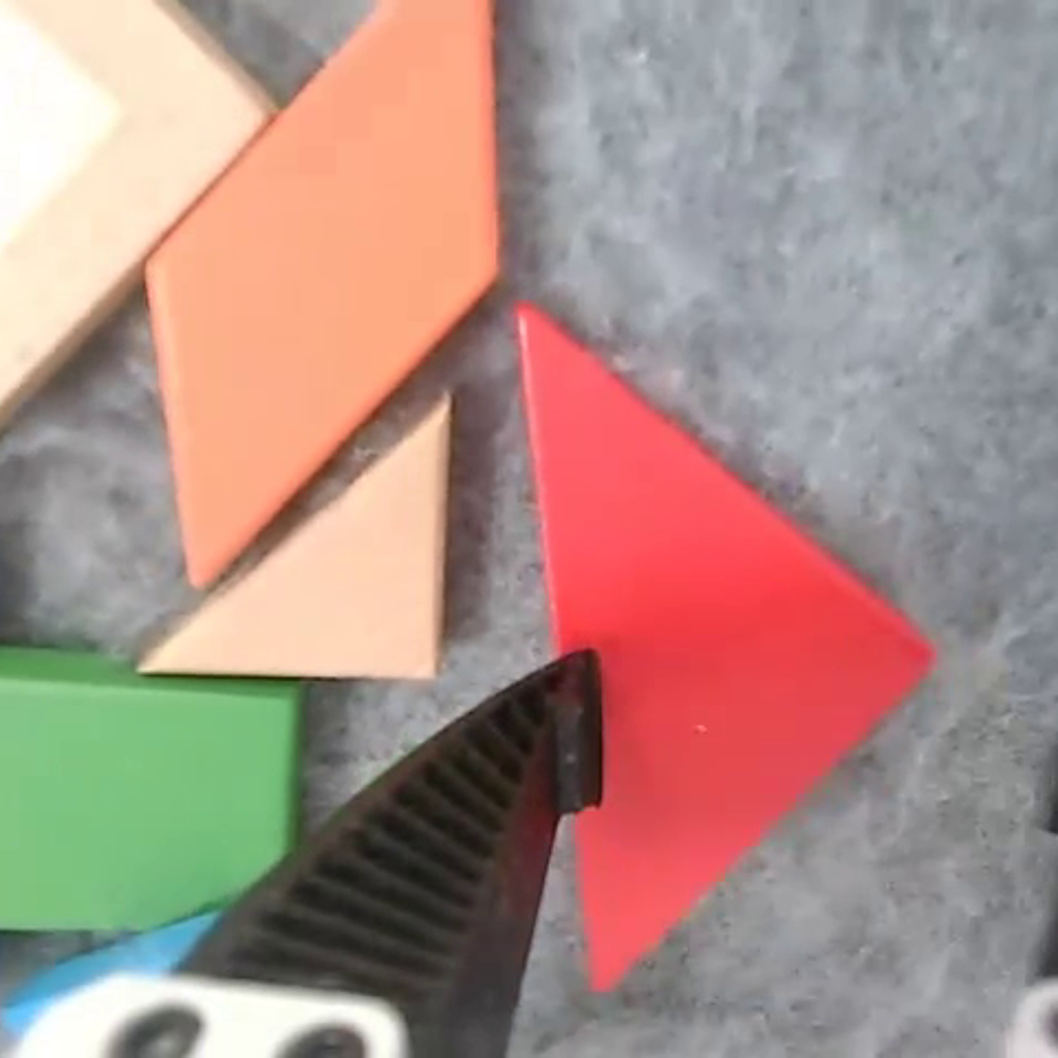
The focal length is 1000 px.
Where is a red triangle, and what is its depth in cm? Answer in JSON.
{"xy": [699, 640], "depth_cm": 12.5}
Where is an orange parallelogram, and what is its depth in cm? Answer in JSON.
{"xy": [327, 265], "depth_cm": 10.3}
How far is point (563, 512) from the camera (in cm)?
11.9
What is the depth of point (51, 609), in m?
0.119
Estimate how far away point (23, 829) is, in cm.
11.8
